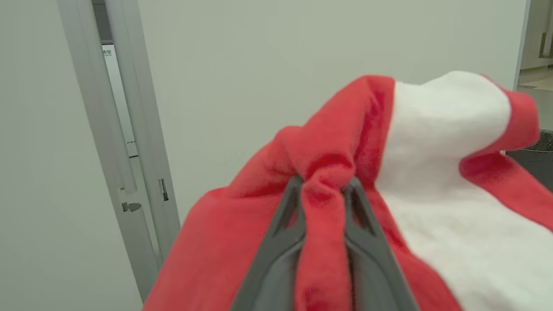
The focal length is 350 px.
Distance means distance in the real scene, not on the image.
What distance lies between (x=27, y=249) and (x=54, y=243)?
0.029m

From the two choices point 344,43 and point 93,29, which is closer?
point 93,29

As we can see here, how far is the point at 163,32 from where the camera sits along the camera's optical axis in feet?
1.536

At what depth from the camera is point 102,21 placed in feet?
1.430

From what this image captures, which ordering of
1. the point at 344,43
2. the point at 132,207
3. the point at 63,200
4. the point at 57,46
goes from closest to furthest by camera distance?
the point at 57,46 → the point at 63,200 → the point at 132,207 → the point at 344,43

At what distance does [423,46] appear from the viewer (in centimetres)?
72.2

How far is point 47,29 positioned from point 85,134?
0.411 feet

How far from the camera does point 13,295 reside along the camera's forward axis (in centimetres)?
45.3

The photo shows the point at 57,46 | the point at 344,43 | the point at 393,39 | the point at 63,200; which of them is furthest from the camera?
the point at 393,39

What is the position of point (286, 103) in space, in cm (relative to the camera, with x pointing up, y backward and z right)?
(8.7, -58.6, 1.9)

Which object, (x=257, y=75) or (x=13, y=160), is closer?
(x=13, y=160)

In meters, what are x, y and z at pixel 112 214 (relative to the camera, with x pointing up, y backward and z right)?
(-0.081, -0.491, -0.223)

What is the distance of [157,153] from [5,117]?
0.565 ft

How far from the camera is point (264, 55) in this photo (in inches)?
21.48

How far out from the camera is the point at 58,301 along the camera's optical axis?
482 millimetres

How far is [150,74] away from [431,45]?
58.7 centimetres

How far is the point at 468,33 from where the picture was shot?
2.564 ft

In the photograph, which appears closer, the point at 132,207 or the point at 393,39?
the point at 132,207

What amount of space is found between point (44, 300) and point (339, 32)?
23.76 inches

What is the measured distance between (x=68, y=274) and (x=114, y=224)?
8.7cm

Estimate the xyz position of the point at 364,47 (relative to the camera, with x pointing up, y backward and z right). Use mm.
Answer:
(204, -641, 168)

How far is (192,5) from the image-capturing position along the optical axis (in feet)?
1.564

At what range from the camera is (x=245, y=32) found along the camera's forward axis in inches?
20.55
